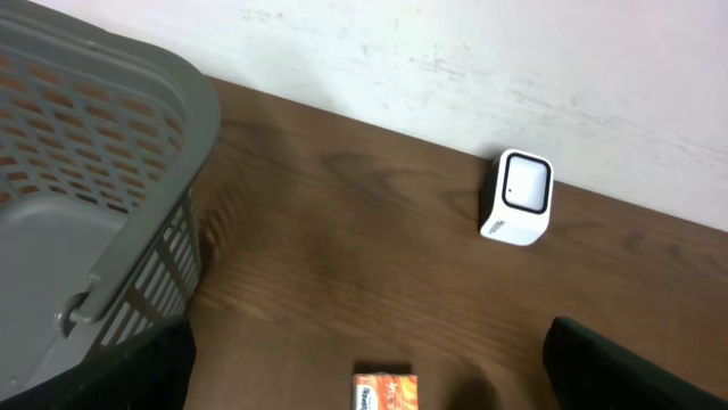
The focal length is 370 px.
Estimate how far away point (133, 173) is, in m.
0.36
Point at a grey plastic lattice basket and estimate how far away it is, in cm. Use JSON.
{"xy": [84, 157], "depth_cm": 36.2}
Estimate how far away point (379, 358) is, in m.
0.45
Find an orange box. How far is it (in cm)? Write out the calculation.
Position in the image: (385, 392)
Edge pixels: (354, 391), (416, 391)
Span in pixels = 416 − 354 = 62 px
Physical span ≈ 7.1 cm
Depth = focal length × physical span ÷ span in pixels = 370 × 7.1 ÷ 62 = 42.4 cm
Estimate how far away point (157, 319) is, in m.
0.33
